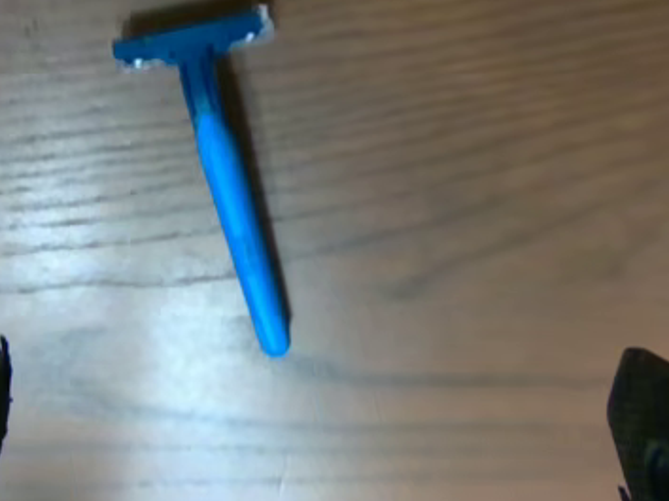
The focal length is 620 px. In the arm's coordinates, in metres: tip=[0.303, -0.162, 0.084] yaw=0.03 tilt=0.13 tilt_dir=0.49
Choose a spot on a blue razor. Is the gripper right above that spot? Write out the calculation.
Blue razor: at (188, 48)
Going straight down, the gripper lands at: (269, 165)
Offset right in the picture ≈ -0.021 m
Offset up in the picture ≈ 0.038 m
Picture right, in the arm's axes = (cos(yaw), sin(yaw)) = (cos(0.03), sin(0.03)) = (1.000, 0.030)
Picture up, in the arm's axes = (-sin(yaw), cos(yaw)) = (-0.030, 1.000)
Move = offset right × picture right + offset up × picture up = -0.021 × (1.000, 0.030) + 0.038 × (-0.030, 1.000) = (-0.022, 0.037) m
Target = tip + move = (0.303, -0.162) + (-0.022, 0.037) = (0.281, -0.125) m
Distance to move = √((-0.022)² + 0.037²) = 0.043 m
Lined up (within 0.02 m)? 0.043 ≥ 0.02, so no
